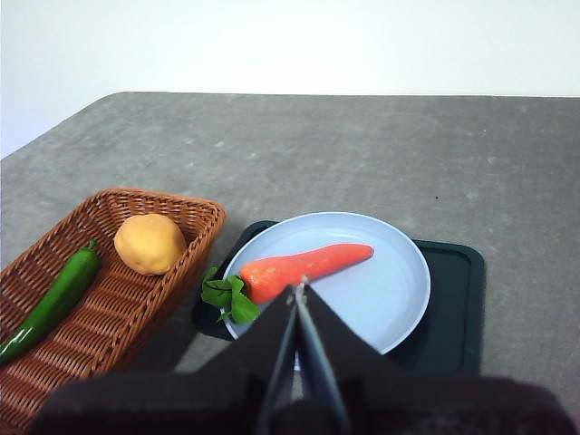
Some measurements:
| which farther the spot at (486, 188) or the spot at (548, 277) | The spot at (486, 188) |
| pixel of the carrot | (304, 266) |
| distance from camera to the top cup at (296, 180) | Not found |
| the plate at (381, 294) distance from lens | 394 mm |
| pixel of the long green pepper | (53, 302) |
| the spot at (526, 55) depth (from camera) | 623 mm |
